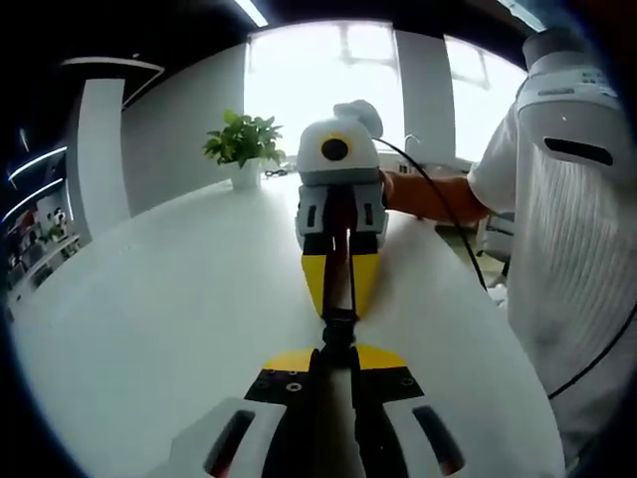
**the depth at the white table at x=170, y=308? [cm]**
~16.4 cm

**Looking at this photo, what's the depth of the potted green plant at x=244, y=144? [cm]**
~72.0 cm

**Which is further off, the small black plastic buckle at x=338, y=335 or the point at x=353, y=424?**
the small black plastic buckle at x=338, y=335

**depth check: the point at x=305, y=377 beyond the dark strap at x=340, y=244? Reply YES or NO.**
NO

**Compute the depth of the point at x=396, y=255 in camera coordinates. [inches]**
~9.6 in

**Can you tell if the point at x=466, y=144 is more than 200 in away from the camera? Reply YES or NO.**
NO

